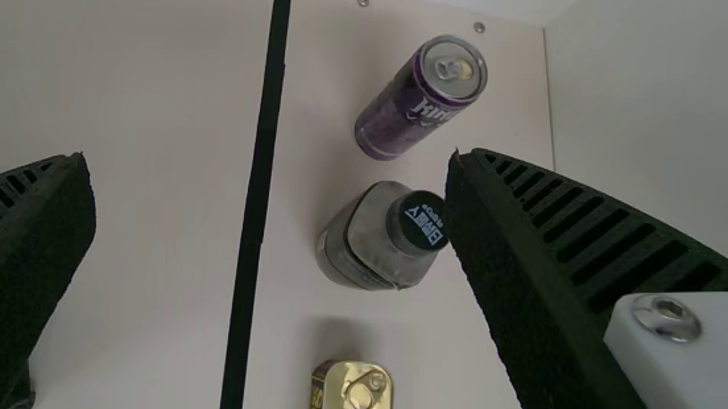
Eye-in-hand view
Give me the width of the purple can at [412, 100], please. 0.05 metres.
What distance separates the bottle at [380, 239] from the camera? 0.34 metres.
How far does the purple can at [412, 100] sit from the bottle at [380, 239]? 0.11 metres.
